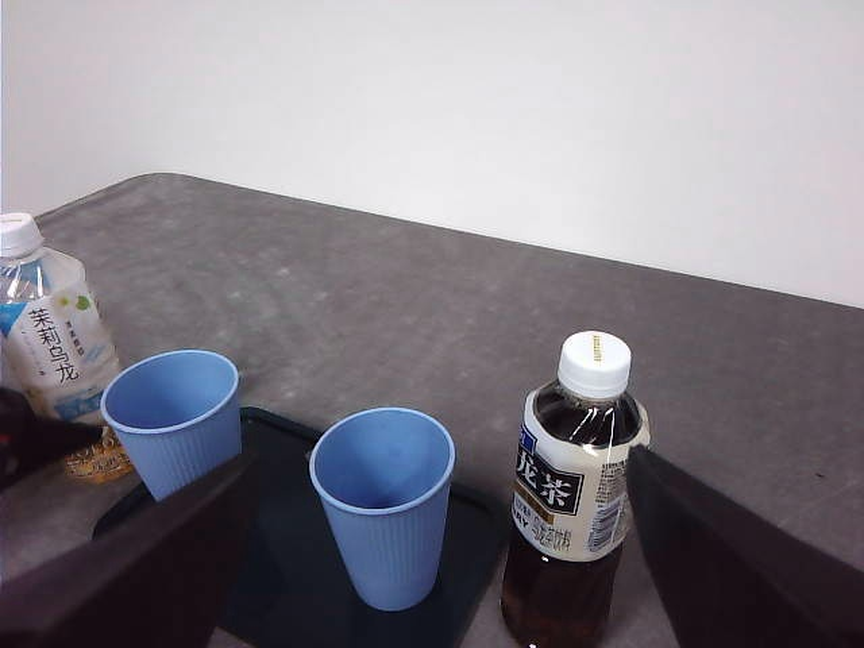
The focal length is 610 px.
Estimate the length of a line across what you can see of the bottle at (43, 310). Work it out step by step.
Actual size: about 20.8 cm
Edge pixels: (6, 215), (109, 479)
Size in pixels = sqrt((109 - 6)^2 + (479 - 215)^2) = 283 px
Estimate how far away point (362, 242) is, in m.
0.81
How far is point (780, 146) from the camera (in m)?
0.62
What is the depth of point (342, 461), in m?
0.38
